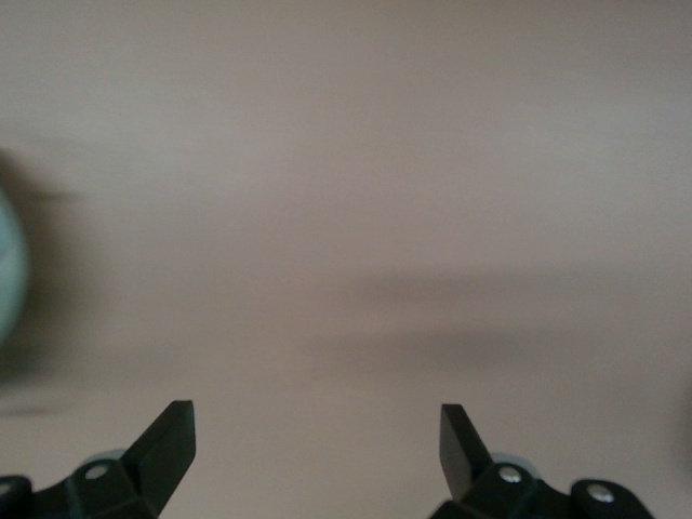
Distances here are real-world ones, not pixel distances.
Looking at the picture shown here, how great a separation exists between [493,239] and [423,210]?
3.18 inches

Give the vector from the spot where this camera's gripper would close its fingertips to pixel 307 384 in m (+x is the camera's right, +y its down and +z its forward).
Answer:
(-0.033, 0.070, 0.277)

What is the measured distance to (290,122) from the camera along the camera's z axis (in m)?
0.409

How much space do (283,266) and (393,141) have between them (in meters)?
0.167

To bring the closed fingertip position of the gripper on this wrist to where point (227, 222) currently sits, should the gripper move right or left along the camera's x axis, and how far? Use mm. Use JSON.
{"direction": "left", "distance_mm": 110}

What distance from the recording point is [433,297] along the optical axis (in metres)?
0.438

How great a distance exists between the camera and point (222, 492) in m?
0.450

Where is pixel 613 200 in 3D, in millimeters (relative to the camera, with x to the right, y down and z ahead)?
(279, -64, 438)

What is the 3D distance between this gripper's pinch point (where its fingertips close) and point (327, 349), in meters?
0.276

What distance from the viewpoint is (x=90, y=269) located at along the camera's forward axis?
0.414 meters

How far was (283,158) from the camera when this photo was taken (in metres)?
0.413

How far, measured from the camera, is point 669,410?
47.1 centimetres

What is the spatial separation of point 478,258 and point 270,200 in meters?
0.221

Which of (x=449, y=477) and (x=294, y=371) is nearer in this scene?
(x=449, y=477)

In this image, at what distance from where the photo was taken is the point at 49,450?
0.432 m

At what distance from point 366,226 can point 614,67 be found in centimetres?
30.0

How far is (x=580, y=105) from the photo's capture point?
1.389 ft

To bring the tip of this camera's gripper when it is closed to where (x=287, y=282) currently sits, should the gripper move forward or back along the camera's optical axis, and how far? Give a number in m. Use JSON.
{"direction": "forward", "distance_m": 0.264}

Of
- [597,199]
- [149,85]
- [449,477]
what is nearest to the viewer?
[449,477]

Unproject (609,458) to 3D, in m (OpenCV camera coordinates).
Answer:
(0.298, 0.227, 0.474)

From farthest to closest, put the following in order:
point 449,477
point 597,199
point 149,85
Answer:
1. point 597,199
2. point 149,85
3. point 449,477

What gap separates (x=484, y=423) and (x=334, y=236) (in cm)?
26.4

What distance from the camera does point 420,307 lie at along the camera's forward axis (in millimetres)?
438

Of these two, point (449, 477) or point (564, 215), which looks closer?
point (449, 477)

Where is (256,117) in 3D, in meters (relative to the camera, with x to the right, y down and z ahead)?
(-0.090, -0.140, 0.406)

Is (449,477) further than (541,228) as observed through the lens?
No
